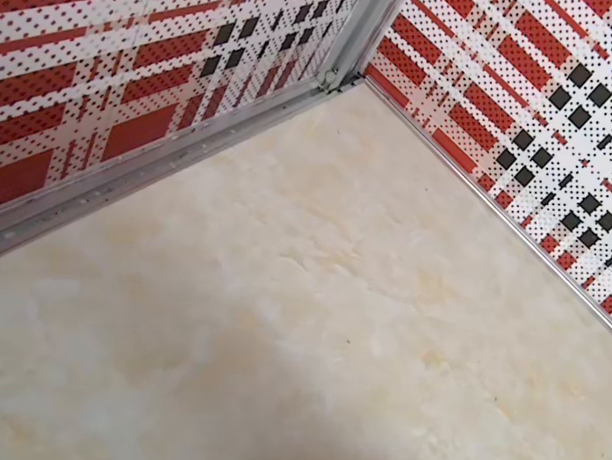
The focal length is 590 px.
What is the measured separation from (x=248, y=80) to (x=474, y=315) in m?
0.314

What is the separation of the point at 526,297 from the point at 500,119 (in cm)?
20.7

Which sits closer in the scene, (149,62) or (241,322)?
(241,322)

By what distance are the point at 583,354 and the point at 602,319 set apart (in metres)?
0.087

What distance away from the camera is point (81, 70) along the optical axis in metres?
0.435

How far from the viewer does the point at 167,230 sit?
47.1 cm

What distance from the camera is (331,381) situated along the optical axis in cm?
45.1

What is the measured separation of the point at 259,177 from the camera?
0.542 meters

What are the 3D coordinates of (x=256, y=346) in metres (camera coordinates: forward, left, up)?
(0.443, 0.029, -0.077)

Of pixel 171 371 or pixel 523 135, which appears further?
pixel 523 135

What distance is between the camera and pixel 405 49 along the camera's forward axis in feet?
2.328

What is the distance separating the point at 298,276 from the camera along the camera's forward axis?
1.624 feet

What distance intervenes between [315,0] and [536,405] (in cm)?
42.5

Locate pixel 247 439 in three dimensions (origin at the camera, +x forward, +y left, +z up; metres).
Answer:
(0.401, 0.033, -0.125)

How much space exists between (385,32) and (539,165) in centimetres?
23.8

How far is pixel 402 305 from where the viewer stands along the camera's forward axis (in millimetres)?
524

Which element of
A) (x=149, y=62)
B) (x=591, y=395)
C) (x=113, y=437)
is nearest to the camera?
(x=113, y=437)

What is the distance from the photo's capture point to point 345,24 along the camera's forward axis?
2.274 feet

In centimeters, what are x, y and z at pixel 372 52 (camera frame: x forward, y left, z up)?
(73.2, -8.7, 20.4)

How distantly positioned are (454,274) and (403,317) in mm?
92

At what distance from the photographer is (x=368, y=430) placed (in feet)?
1.436

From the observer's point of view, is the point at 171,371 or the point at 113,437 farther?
the point at 171,371

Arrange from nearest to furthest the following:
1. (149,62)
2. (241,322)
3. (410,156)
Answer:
(241,322), (149,62), (410,156)
